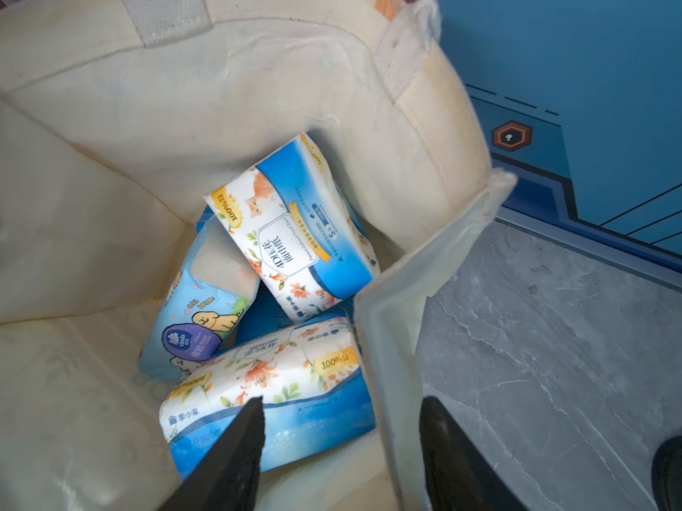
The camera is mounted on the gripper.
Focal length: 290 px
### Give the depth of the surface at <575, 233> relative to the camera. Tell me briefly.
Roughly 0.429 meters.

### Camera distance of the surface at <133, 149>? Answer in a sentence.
It's 0.206 meters away.

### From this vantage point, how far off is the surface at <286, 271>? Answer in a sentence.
The surface at <286, 271> sits about 0.199 meters away.

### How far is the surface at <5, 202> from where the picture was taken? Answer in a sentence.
The surface at <5, 202> sits about 0.159 meters away.

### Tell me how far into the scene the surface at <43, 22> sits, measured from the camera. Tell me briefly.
Around 0.132 meters.

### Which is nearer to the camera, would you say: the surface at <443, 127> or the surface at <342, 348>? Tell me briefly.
Closer: the surface at <443, 127>

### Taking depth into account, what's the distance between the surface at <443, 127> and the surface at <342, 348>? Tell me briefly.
Roughly 0.122 meters.

